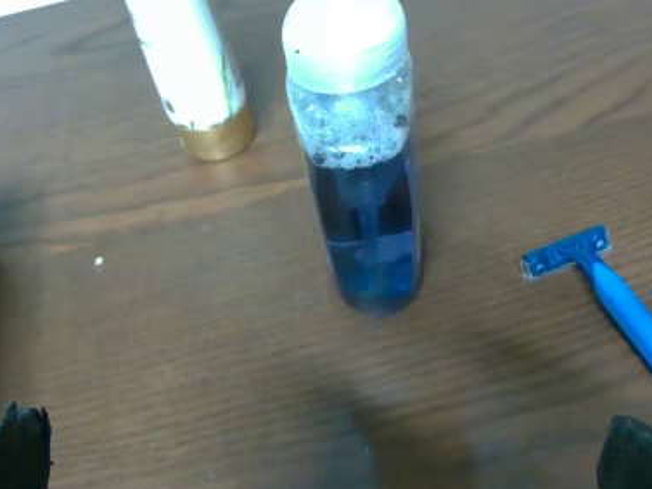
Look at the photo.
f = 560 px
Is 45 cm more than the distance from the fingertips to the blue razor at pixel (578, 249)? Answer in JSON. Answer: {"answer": true}
